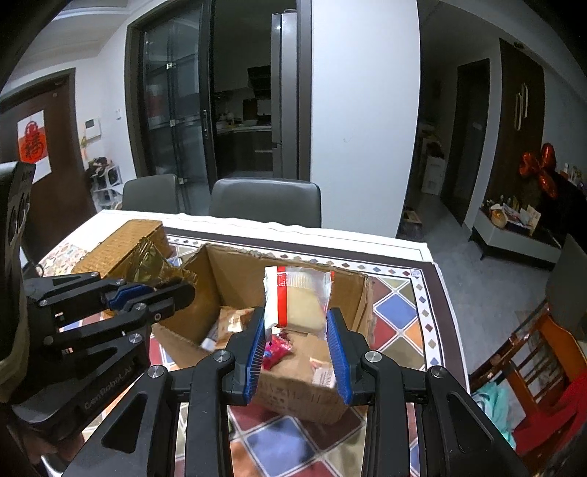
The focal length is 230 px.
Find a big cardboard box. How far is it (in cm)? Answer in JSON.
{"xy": [231, 275], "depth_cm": 32.6}
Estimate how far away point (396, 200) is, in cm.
127.4
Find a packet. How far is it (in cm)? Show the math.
Pixel: (296, 292)
Edge pixels: (297, 267), (297, 331)
Span in pixels = 331 - 267 = 64 px
Physical span ≈ 3.4 cm
Depth = focal length × physical span / span in pixels = 230 × 3.4 / 64 = 12.2 cm
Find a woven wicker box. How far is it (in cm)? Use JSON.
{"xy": [106, 259], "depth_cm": 37.1}
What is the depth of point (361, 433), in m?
0.220
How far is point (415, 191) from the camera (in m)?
3.027
